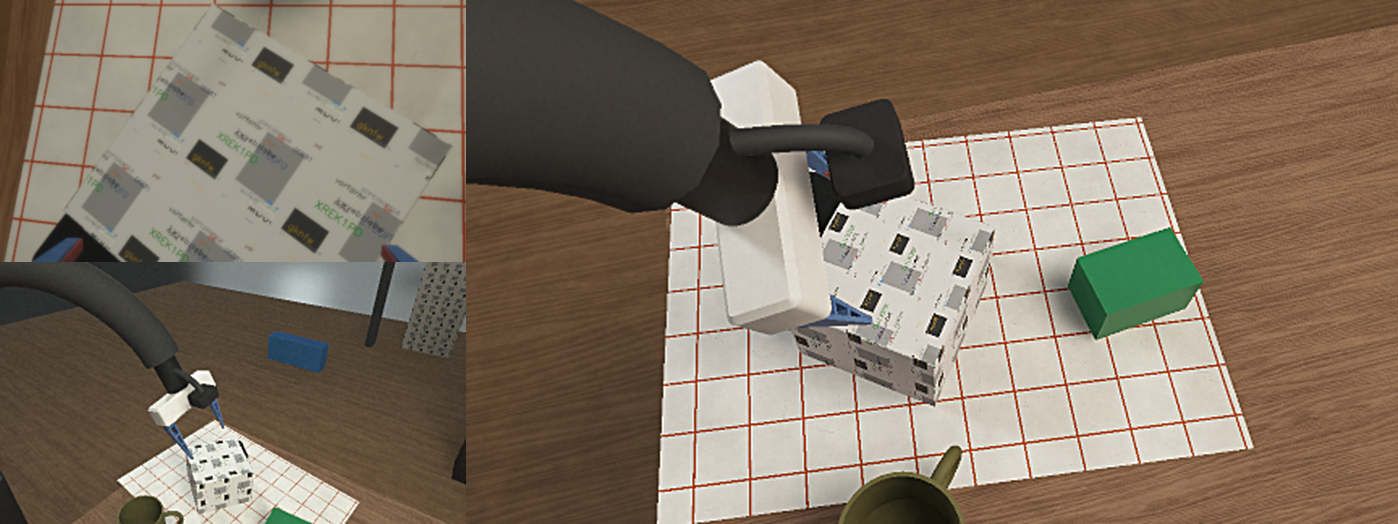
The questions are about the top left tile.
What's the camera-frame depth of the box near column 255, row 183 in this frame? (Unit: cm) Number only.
16.3
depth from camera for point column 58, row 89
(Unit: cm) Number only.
29.5
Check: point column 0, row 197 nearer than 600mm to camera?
yes
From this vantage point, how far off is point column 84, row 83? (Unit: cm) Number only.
29.1
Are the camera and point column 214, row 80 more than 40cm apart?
no
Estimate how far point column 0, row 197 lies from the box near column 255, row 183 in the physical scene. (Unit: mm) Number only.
229
